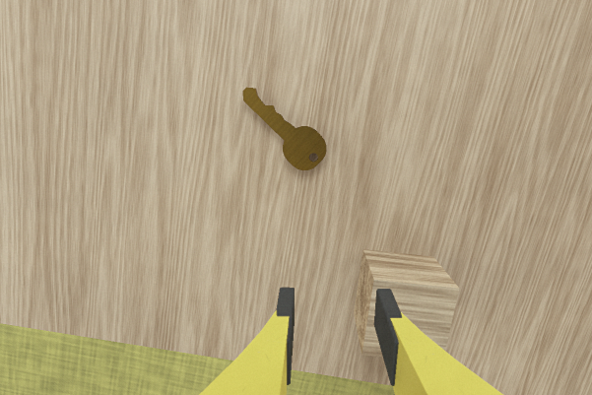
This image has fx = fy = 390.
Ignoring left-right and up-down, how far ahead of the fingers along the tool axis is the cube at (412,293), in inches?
0.8
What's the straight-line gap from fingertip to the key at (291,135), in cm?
7.7
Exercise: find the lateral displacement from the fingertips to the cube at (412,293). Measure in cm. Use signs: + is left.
-3.2
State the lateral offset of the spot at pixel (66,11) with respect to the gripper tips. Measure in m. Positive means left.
+0.109
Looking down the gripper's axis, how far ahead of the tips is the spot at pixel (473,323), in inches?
2.1
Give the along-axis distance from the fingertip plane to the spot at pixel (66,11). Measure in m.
0.060
